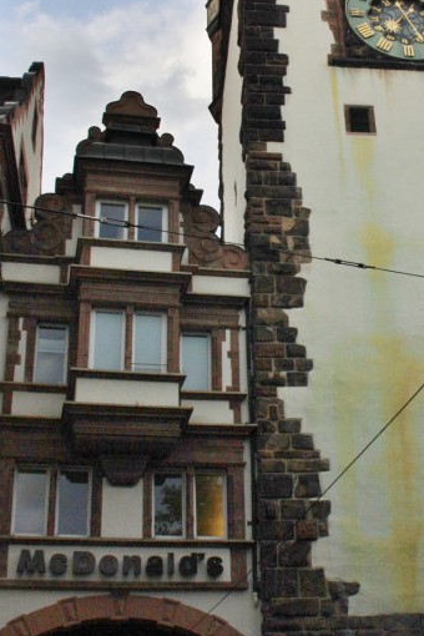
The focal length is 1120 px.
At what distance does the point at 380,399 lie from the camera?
18.4 metres

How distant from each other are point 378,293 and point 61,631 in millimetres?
7451

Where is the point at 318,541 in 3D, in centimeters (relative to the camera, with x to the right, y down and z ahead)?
(164, 340, 1733)

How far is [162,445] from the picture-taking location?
17552mm

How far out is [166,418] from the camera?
17.4 meters

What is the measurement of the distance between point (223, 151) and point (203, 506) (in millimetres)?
11391

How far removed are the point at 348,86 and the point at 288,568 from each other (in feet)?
30.4

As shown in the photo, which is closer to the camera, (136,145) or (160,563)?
(160,563)

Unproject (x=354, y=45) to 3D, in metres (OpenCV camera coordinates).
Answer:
(2.82, -5.40, 21.69)

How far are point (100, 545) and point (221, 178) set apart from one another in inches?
481

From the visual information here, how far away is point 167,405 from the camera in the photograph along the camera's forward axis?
17.5 metres

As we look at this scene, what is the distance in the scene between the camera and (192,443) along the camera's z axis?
18.1 m

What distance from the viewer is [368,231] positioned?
1979cm

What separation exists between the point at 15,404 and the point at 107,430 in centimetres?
164

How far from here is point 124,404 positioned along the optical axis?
17334 millimetres

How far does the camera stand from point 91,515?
1750 cm

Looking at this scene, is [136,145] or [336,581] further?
[136,145]

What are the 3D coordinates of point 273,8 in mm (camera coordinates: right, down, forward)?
(1211, -6146, 21757)

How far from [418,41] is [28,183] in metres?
8.69

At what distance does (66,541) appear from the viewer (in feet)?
56.0
